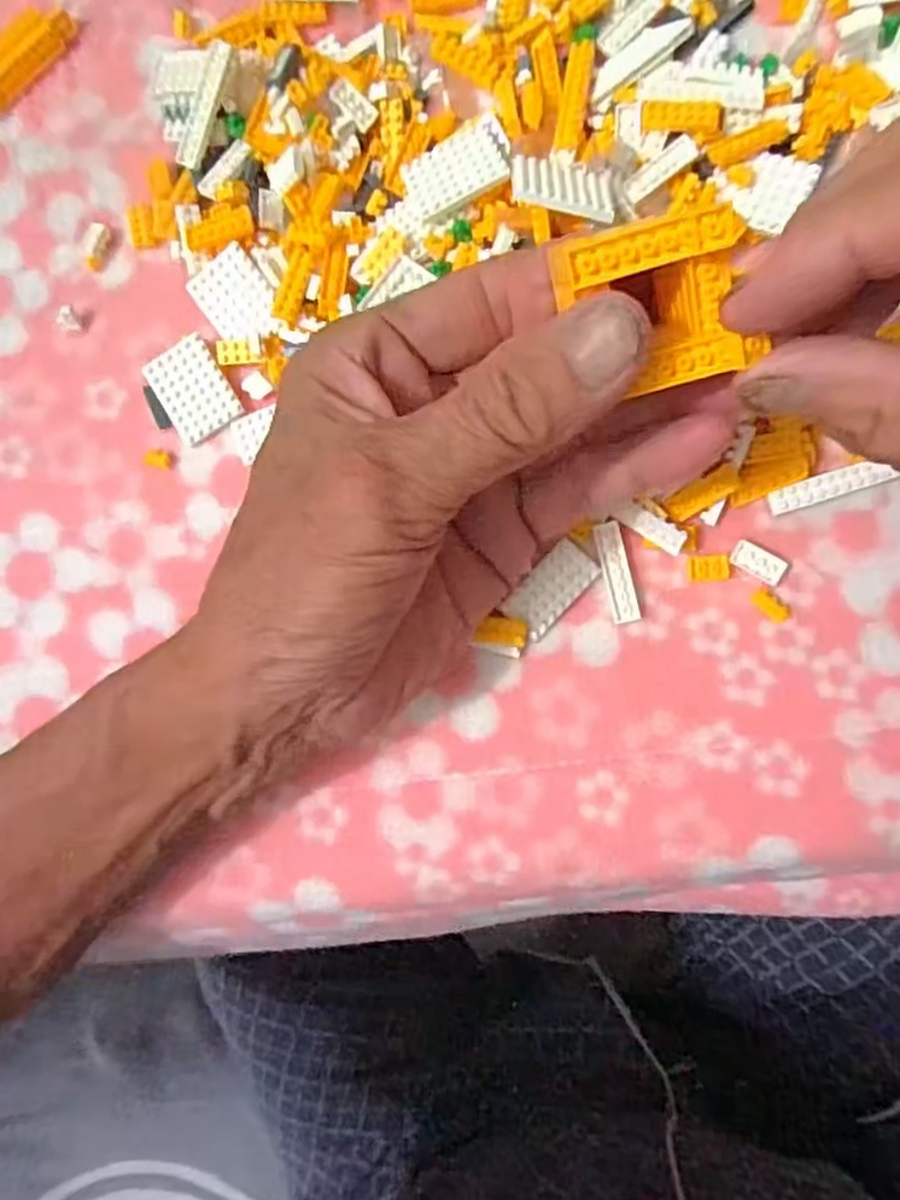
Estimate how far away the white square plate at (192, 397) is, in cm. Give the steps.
Edge pixels: (167, 349), (217, 433)
True size: about 3.4 cm
Apparent size = sqrt((217 - 167)^2 + (433 - 349)^2) = 98 px
Focal length: about 740 px
Distance from the camera = focal length * true size / apparent size = 740 * 3.4 / 98 = 25.7 cm
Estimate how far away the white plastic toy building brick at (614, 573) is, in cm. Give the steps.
Edge pixels: (604, 522), (630, 624)
True size: about 3.3 cm
Apparent size = sqrt((630 - 604)^2 + (624 - 522)^2) = 105 px
Distance from the camera = focal length * true size / apparent size = 740 * 3.3 / 105 = 23.3 cm
